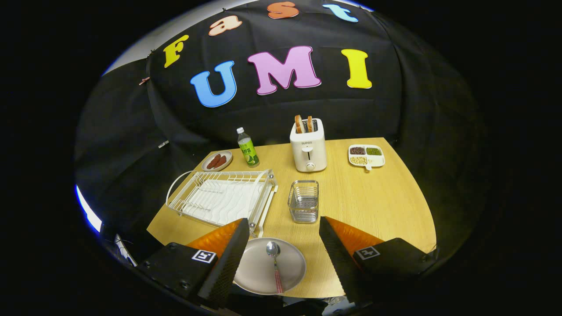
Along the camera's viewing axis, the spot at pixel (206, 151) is 1039 mm out.
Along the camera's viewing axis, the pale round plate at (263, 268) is 251 mm out.
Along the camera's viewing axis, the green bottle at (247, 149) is 605 mm out.
